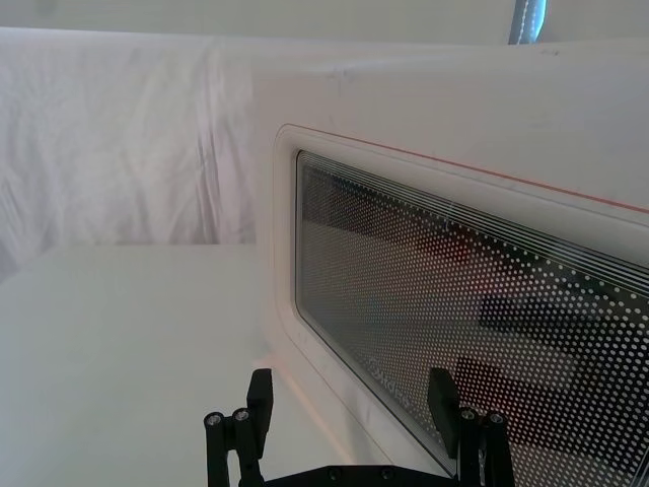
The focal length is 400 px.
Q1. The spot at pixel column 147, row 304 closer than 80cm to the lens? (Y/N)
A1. Y

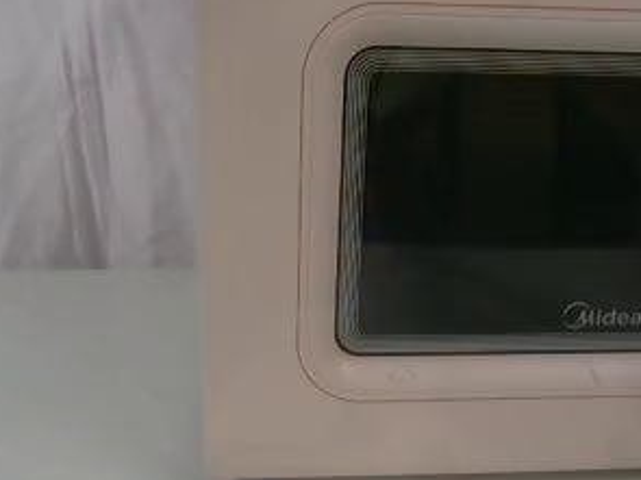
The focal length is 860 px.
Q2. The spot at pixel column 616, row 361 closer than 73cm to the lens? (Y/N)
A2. Y

